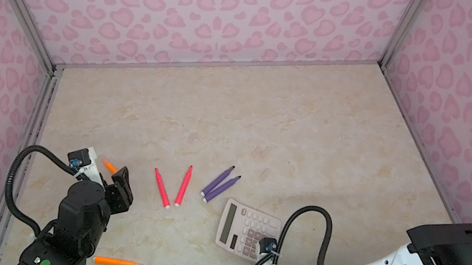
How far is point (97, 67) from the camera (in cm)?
123.2
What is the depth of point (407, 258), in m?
0.45
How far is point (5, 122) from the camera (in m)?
1.01
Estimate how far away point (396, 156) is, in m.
1.01
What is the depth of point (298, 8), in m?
1.09
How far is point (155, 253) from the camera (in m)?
0.84
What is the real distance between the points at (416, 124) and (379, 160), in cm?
22.6
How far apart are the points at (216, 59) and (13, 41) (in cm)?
65.3
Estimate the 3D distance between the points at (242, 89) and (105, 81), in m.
0.46
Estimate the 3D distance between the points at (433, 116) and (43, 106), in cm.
121.1
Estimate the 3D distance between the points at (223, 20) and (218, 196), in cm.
55.0
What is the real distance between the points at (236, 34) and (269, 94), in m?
0.23
